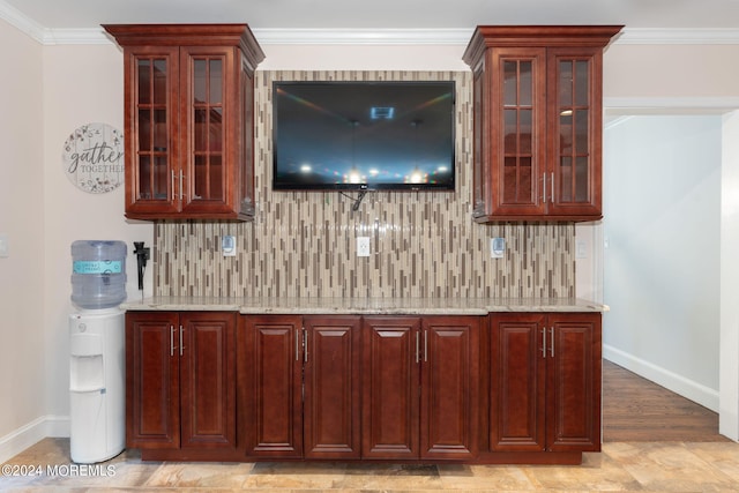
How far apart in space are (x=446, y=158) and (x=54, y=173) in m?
2.60

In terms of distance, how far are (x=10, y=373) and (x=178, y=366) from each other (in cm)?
115

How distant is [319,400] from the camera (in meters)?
2.62

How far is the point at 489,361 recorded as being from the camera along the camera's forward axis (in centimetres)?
264

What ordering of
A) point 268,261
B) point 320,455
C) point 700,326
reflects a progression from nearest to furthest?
point 320,455 < point 268,261 < point 700,326

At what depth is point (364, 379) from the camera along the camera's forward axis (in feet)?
8.57

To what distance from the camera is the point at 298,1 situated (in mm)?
2723

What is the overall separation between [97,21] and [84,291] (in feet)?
5.64

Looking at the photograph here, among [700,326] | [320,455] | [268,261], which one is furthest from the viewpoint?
[700,326]

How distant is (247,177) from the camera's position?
9.75 feet

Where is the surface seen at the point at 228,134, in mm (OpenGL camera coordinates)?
(-820, 649, -2736)

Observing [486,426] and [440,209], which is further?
[440,209]

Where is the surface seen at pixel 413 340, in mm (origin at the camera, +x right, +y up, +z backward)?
(246, -517, -2611)

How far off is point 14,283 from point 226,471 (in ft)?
5.75

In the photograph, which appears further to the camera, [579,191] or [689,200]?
[689,200]

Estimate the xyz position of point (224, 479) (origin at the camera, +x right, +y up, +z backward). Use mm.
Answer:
(-786, -1264, -2559)

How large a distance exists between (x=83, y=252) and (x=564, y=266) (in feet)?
10.4

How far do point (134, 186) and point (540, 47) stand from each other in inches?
98.4

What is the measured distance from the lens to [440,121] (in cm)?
300

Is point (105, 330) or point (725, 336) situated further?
point (725, 336)

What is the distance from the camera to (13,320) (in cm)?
291

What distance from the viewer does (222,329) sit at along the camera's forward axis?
2662 millimetres

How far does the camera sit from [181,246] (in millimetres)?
3135
